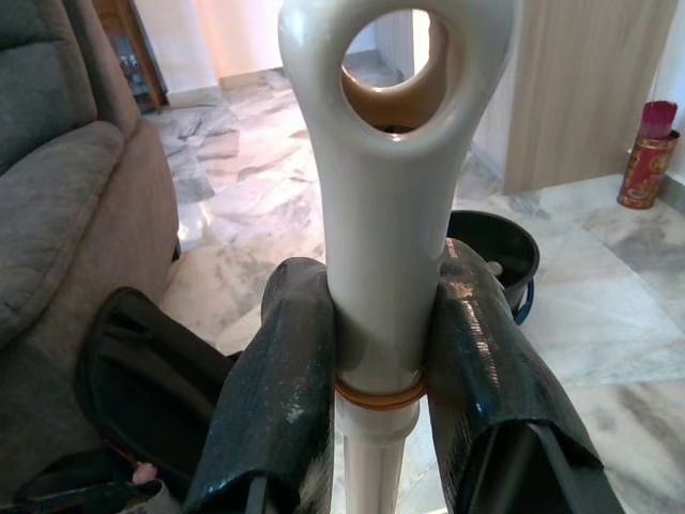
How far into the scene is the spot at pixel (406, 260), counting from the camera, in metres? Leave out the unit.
0.069
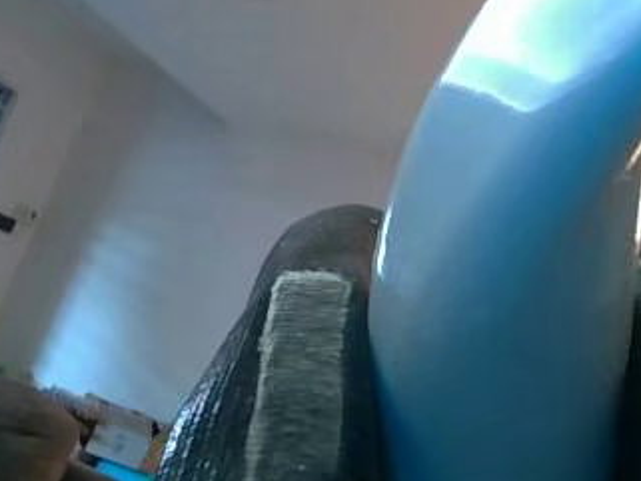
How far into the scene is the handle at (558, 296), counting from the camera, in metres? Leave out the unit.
0.058
